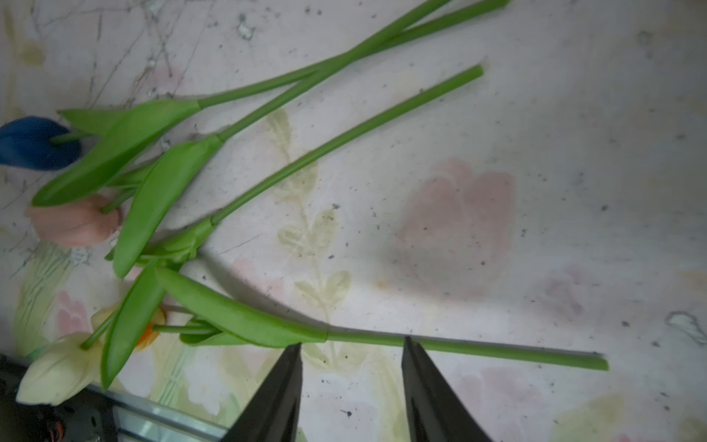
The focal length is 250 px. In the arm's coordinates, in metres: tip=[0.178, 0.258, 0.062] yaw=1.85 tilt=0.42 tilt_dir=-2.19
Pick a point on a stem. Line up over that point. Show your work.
Stem: at (475, 72)
Where the gripper would land: (375, 295)
Error right in the picture ≈ 0.045 m
Error up in the picture ≈ 0.108 m
Picture right, in the arm's axes = (cos(yaw), sin(yaw)) = (cos(1.85), sin(1.85)) = (-0.276, 0.961)
Picture up, in the arm's axes = (-sin(yaw), cos(yaw)) = (-0.961, -0.276)
Move = error right × picture right + error up × picture up = 0.045 × (-0.276, 0.961) + 0.108 × (-0.961, -0.276) = (-0.116, 0.013) m
Goal = tip + move = (0.178, 0.258) + (-0.116, 0.013) = (0.062, 0.271) m
Distance to move = √((-0.116)² + 0.013²) = 0.117 m
Already lined up (within 0.02 m)? 0.117 ≥ 0.02, so no
